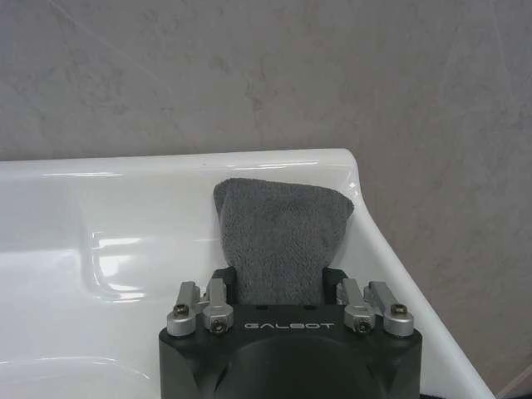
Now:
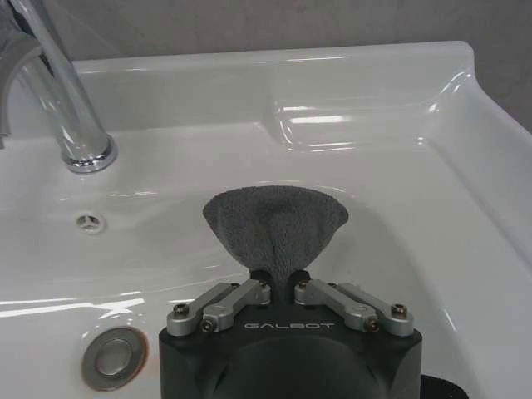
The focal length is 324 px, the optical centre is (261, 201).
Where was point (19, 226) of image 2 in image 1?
out of view
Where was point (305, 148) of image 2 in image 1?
[122, 294]
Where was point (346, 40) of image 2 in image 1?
[193, 146]
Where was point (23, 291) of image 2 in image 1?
out of view
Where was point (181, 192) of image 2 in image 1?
out of view
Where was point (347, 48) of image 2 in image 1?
[193, 157]
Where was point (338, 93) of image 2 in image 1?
[179, 215]
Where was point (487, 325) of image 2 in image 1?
out of view
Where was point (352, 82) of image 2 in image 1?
[199, 201]
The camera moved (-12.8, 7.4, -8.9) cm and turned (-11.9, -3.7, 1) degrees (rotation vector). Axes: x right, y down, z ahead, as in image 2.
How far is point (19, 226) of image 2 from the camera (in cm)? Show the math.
Same point in image 1: out of view, so can't triangulate
Depth ≈ 28.9 cm
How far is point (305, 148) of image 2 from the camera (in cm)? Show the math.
Same point in image 1: (122, 294)
Lens distortion: small
Without the rotation = (122, 294) rotated by (11.9, 3.7, -1) degrees = (152, 225)
Shift in x = 152 − 305 = -153 px
Pixels from centre = 152 − 261 = -109 px
Depth = (focal length × move right − pixels from centre × move ahead) / shift = (324 × (-12.8) − (-109) × (-8.9)) / (-153) = (-4147.2 − 970.1) / (-153) = -5117.3 / (-153) = 33.4 cm
